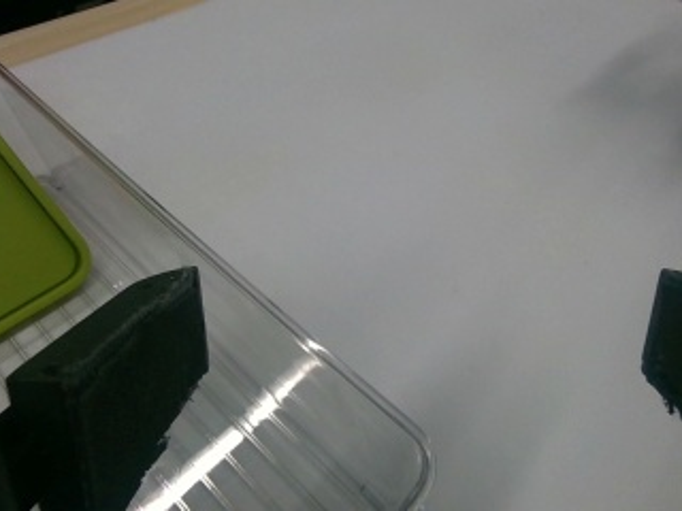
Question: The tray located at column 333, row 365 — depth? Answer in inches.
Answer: The tray located at column 333, row 365 is at a depth of 7.5 inches.

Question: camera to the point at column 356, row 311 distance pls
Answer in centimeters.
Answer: The range from the camera to the point at column 356, row 311 is 20.9 centimeters.

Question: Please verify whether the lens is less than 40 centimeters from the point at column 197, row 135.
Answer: Yep.

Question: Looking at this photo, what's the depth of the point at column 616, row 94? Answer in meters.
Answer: In camera coordinates, the point at column 616, row 94 has a depth of 0.324 meters.

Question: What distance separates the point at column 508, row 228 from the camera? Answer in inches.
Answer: The point at column 508, row 228 appears at a camera distance of 9.5 inches.

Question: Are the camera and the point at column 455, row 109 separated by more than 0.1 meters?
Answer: Yep.

